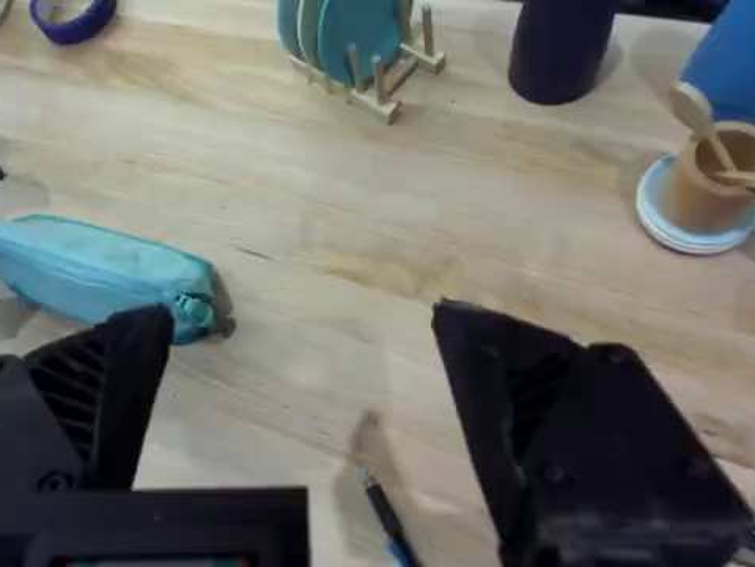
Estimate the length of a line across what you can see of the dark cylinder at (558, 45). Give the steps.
Actual span ≈ 7.3 cm
Opposite edges: (515, 33), (602, 59)
Apparent span = sqrt((602 - 515)^2 + (59 - 33)^2) = 91 px
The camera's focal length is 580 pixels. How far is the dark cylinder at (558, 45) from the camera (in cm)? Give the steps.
Distance = focal length * actual span / apparent span = 580 * 7.3 / 91 = 46.5 cm
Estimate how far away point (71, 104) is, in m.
0.629
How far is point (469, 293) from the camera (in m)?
0.456
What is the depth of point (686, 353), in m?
0.406
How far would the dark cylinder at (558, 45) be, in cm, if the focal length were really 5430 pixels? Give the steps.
Distance = focal length * actual span / apparent span = 5430 * 7.3 / 91 = 435.6 cm
